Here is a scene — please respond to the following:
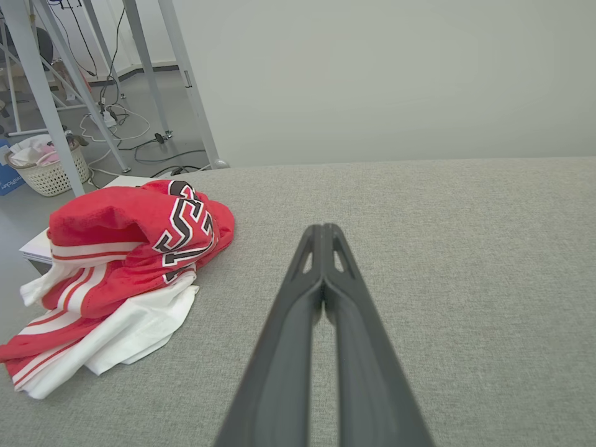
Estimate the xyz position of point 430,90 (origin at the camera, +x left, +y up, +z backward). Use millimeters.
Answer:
(-254, 256, -557)

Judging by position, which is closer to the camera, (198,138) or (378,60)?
(378,60)

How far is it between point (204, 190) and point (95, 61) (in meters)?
2.628

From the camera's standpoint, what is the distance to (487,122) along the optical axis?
577mm

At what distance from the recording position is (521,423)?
0.580ft

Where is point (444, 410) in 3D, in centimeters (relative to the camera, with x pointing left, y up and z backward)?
(-9.3, -11.9, -18.9)

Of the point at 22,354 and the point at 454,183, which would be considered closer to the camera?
the point at 22,354

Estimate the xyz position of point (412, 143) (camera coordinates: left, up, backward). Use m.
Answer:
(-0.246, 0.173, -0.634)

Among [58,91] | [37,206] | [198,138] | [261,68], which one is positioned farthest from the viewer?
[58,91]

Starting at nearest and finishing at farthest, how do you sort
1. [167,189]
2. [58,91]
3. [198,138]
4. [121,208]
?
[121,208] → [167,189] → [198,138] → [58,91]

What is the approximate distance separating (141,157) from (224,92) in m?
0.971

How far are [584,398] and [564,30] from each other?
1.890ft

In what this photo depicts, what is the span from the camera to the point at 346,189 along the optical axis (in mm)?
383

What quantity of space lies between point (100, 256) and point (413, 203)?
313 millimetres

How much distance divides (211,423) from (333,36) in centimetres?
58.3

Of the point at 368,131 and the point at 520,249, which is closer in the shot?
the point at 520,249

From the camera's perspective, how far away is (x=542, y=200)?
1.057 feet

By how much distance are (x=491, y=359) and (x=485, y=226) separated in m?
0.143

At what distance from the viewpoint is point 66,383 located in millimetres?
236

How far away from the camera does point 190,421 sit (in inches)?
8.07

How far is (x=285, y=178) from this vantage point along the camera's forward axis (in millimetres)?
432

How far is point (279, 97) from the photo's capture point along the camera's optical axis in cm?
62.0

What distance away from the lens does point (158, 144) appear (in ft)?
4.985
